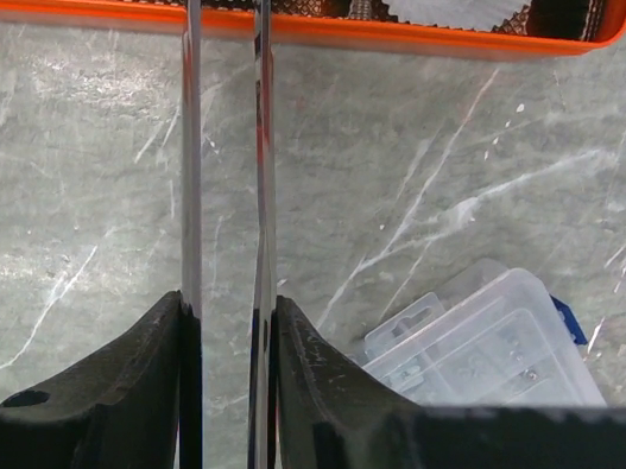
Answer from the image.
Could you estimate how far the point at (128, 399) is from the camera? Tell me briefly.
Roughly 0.074 m from the viewpoint.
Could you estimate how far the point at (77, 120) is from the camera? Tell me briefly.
Roughly 0.239 m from the viewpoint.
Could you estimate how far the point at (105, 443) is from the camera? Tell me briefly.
Roughly 0.061 m from the viewpoint.
